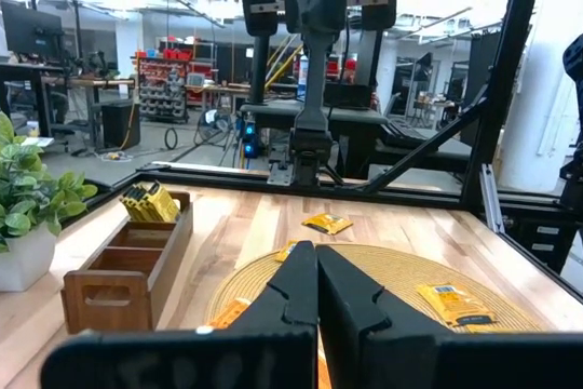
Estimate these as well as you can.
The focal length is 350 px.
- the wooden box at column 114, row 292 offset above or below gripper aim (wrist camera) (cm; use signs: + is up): -13.6
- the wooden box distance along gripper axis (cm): 17.5
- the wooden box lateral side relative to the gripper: left
